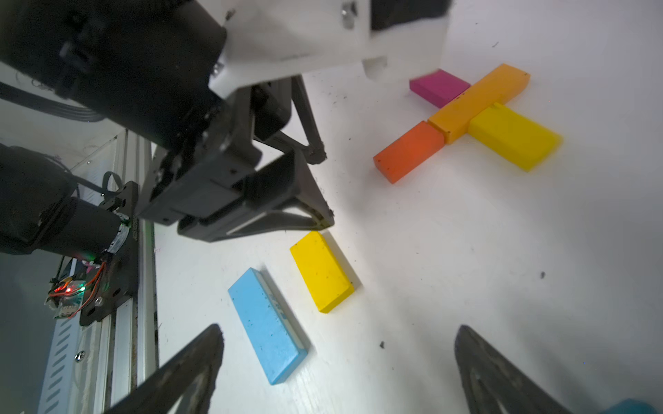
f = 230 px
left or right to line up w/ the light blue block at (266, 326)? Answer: Pretty sure it's left.
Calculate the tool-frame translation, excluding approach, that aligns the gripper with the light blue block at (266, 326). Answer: Move 0.054 metres to the left and 0.074 metres down.
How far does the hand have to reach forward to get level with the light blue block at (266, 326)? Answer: 0.061 metres ahead.
